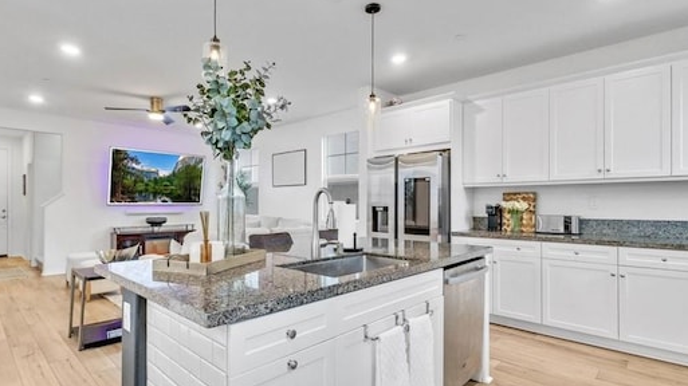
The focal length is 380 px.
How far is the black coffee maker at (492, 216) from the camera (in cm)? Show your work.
Opposite edges: (493, 204), (495, 231)
Real span ≈ 28.8 cm
Apparent span = √((495 − 493)² + (231 − 204)²) = 27 px
Distance = focal length × real span ÷ apparent span = 380 × 28.8 ÷ 27 = 405.3 cm
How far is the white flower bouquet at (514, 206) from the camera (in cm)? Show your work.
Opposite edges: (500, 205), (529, 206)
Real span ≈ 29.5 cm
Apparent span = √((529 − 500)² + (206 − 205)²) = 29 px
Distance = focal length × real span ÷ apparent span = 380 × 29.5 ÷ 29 = 386.6 cm
